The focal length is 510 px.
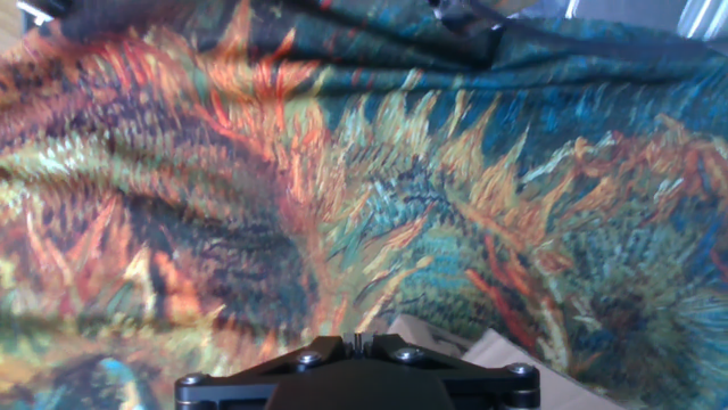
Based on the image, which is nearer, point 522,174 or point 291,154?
point 291,154

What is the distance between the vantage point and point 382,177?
1.521ft

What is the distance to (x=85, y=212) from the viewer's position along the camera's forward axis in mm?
430

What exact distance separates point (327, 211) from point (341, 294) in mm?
78

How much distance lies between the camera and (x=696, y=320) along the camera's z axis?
524 mm

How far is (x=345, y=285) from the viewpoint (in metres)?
0.470

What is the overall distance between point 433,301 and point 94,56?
0.356m

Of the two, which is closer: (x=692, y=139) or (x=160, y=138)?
(x=160, y=138)

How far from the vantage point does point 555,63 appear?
442 mm

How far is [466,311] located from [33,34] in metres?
0.422

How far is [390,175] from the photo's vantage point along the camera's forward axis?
46.5 cm

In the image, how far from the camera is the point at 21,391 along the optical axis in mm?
442

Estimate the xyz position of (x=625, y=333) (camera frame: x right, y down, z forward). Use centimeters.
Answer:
(25.7, 13.3, 51.5)

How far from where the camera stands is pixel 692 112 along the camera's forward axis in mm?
499

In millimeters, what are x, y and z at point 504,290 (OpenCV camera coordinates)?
(131, 87, 493)

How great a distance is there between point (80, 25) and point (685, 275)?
58.2 centimetres

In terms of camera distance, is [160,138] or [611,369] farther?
[611,369]

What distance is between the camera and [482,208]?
48.1cm

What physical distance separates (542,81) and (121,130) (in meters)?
0.355

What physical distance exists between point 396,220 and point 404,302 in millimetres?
78

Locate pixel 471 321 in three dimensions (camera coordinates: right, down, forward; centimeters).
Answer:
(9.9, 11.6, 49.2)
